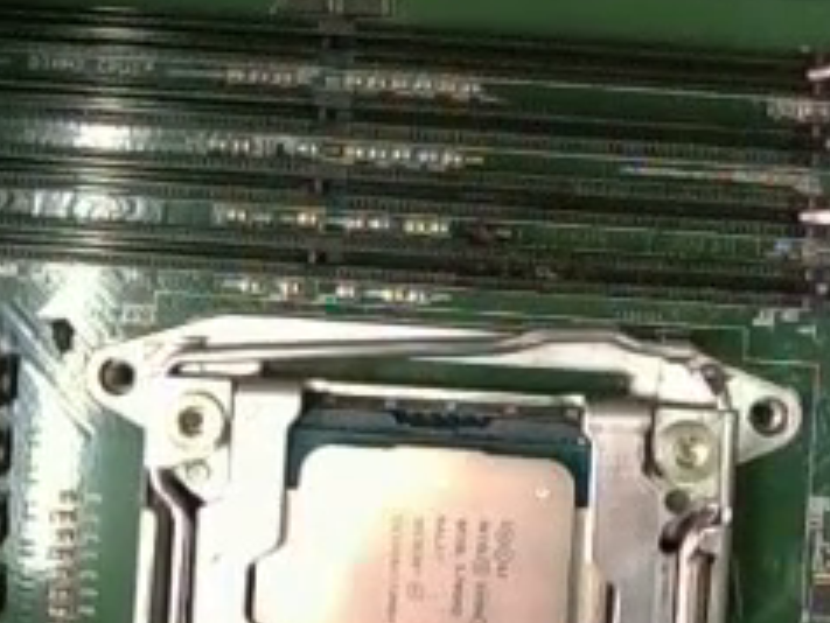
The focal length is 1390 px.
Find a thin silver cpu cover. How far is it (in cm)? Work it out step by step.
Location: (397, 512)
Opposite edges: (142, 573), (723, 599)
Apparent span = sqrt((723 - 142)**2 + (599 - 573)**2) = 582 px
Physical span ~ 8.2 cm
Distance from the camera = focal length * physical span / apparent span = 1390 * 8.2 / 582 = 19.6 cm
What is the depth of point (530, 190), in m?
0.199
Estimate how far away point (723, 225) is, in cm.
19.9
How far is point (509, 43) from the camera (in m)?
0.200
